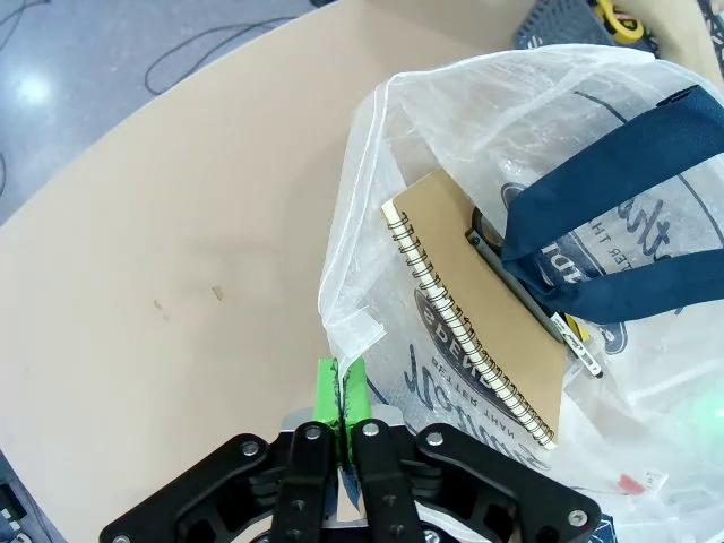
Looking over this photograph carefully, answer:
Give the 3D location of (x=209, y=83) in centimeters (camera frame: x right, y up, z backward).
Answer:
(-14.0, 17.8, -33.0)

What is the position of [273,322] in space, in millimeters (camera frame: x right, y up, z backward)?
(-76, -40, -346)

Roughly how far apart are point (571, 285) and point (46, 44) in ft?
6.270

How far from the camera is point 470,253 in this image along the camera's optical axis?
0.834 feet

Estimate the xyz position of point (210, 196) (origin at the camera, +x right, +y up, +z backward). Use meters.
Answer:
(-0.131, 0.070, -0.336)

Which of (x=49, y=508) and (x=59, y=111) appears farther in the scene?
(x=59, y=111)

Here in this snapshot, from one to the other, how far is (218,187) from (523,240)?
0.822ft

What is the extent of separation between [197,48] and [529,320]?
1.387 m

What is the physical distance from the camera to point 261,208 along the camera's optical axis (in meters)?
0.341

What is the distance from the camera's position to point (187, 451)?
1.133ft

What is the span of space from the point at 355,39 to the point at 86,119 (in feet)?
4.282

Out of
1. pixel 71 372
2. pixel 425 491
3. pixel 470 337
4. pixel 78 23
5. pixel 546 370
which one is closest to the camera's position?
pixel 425 491

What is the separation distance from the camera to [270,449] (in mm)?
98

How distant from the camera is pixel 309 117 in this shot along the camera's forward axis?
339 millimetres

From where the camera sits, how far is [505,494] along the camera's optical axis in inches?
3.15

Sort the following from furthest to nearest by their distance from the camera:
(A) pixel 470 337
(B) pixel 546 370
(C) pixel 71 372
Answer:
(C) pixel 71 372, (B) pixel 546 370, (A) pixel 470 337

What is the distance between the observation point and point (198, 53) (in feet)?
3.839

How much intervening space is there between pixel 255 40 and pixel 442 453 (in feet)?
1.230

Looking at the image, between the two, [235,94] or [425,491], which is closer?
[425,491]

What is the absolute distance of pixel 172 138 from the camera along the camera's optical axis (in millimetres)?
330

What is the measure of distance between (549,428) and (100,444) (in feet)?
1.352

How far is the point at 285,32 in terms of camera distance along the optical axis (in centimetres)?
33.2
